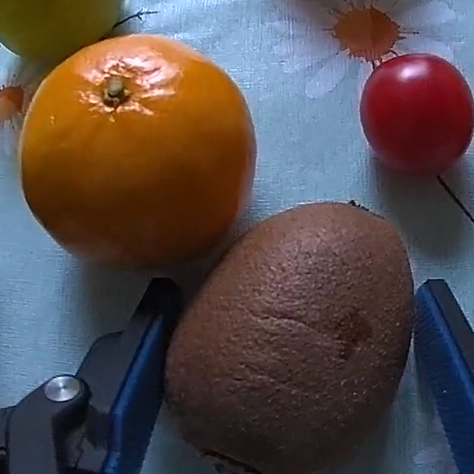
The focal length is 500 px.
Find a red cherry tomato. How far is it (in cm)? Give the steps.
Pixel: (417, 104)
Opposite edges: (417, 54), (417, 173)
Span in the image = 173 − 54 = 119 px
Real span ≈ 3.1 cm
Depth = focal length × real span ÷ span in the image = 500 × 3.1 ÷ 119 = 13.0 cm
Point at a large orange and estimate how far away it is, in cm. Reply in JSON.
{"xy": [137, 151], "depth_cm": 9.5}
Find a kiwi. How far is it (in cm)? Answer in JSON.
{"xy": [286, 357], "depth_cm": 8.7}
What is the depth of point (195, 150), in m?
0.100
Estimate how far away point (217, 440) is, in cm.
8.6
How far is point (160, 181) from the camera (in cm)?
9.7
